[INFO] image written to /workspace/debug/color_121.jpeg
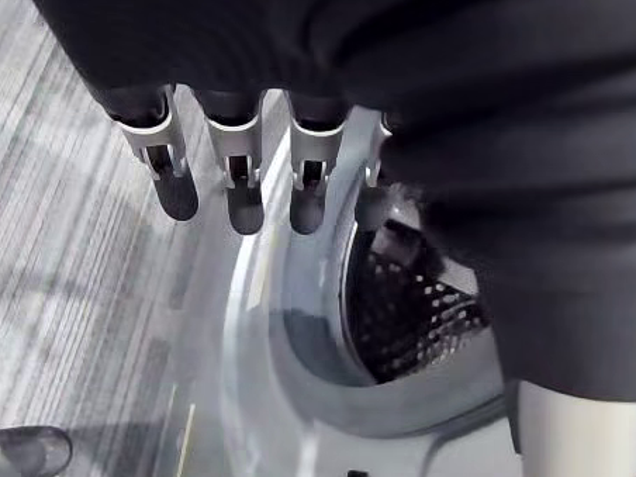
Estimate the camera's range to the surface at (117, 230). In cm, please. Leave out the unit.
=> 63
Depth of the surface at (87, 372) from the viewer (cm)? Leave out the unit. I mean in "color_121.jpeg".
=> 54
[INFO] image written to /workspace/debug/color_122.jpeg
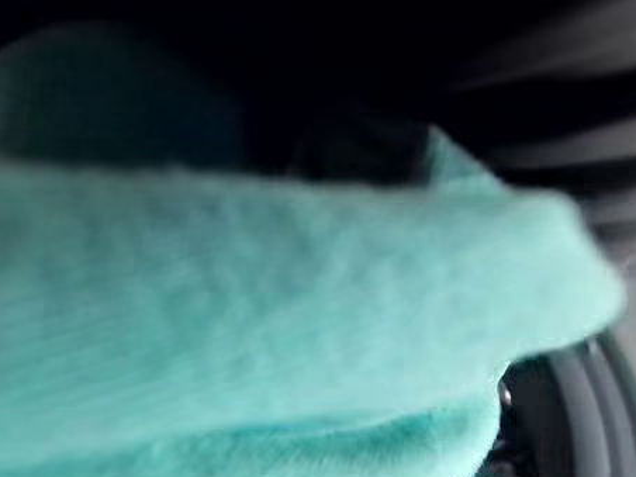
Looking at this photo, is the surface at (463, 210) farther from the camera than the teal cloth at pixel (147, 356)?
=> Yes.
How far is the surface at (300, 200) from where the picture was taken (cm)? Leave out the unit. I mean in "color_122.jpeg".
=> 5
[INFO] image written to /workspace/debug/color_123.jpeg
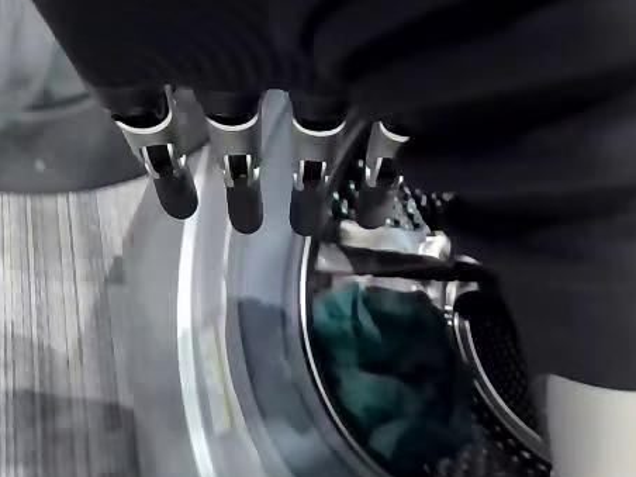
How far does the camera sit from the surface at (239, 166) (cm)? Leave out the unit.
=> 15
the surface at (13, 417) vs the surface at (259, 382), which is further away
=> surface at (13, 417)
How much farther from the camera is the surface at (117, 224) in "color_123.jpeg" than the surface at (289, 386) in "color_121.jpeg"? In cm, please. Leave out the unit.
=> 36
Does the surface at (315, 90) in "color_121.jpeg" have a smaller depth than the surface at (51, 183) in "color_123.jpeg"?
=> Yes.
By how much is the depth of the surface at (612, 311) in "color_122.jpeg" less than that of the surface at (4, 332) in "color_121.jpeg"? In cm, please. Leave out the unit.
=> 44
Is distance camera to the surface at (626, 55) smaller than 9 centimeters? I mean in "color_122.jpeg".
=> Yes.
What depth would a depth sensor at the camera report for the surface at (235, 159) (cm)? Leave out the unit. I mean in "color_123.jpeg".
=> 15
